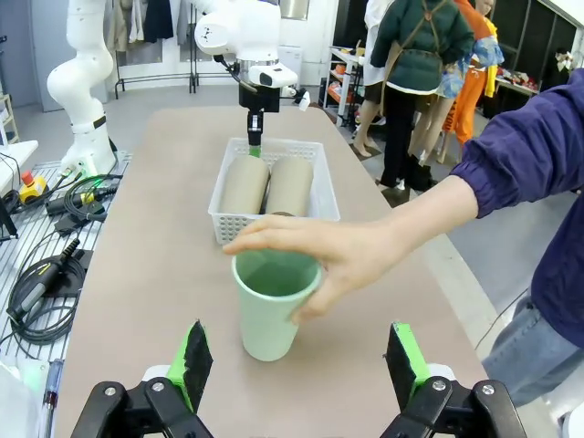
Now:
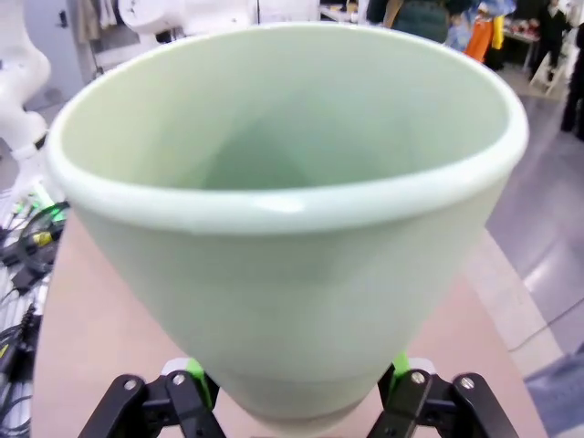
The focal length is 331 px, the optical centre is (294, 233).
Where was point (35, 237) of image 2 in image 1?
[81, 196]
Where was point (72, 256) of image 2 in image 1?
[128, 198]
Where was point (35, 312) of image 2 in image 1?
[78, 246]
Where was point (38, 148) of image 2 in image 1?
[96, 127]
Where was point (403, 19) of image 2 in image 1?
[401, 65]
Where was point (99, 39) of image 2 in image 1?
[124, 52]
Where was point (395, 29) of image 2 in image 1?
[393, 74]
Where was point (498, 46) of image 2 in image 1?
[491, 95]
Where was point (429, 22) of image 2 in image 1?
[423, 69]
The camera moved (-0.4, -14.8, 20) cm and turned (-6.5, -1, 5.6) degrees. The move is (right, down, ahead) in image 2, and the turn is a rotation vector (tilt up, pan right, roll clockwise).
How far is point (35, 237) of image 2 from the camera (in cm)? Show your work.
In image 1: (81, 196)
Lens distortion: too large to triangulate
Depth by eye: about 60.7 cm
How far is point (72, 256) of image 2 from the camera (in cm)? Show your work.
In image 1: (128, 198)
Lens distortion: too large to triangulate
Depth by eye: about 43.2 cm
